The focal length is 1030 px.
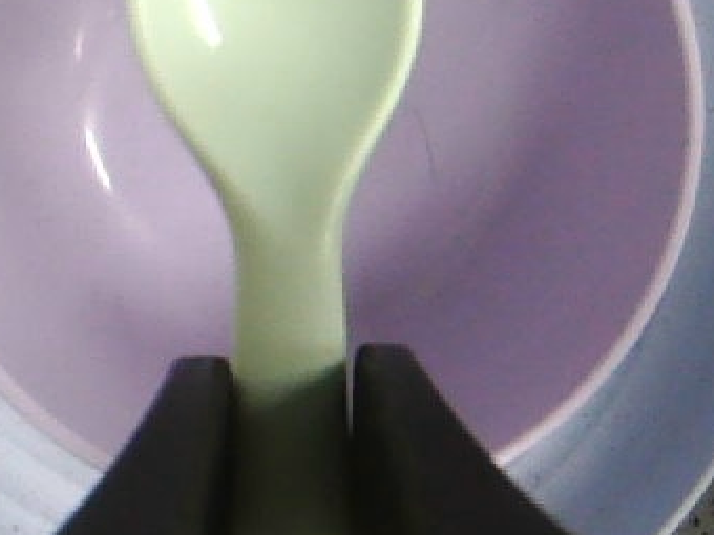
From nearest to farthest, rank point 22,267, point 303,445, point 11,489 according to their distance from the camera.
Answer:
point 303,445 → point 22,267 → point 11,489

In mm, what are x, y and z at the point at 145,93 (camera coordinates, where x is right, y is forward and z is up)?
(-43, 206, 35)

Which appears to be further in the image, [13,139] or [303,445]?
[13,139]

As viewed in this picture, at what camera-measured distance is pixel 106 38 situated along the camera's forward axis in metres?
0.20

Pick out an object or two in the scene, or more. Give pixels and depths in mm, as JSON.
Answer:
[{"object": "lavender bowl", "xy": [540, 124], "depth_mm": 208}, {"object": "mint spoon", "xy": [280, 17], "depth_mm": 118}]

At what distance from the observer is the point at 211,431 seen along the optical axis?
0.320ft

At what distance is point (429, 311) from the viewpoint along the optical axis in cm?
20.8

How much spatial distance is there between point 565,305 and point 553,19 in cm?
5.6

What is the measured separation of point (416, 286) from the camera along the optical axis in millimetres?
212

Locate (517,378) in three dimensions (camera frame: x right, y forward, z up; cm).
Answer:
(2.9, 19.0, -2.0)

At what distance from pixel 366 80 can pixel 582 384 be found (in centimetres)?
8.4

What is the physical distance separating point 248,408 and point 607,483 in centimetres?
12.9

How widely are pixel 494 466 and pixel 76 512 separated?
3.6 centimetres

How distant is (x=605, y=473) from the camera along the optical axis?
0.22 meters

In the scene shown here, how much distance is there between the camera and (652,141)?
0.19 m

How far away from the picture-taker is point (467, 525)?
0.08 metres

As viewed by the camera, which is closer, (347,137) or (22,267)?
(347,137)

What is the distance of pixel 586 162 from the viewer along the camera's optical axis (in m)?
0.20
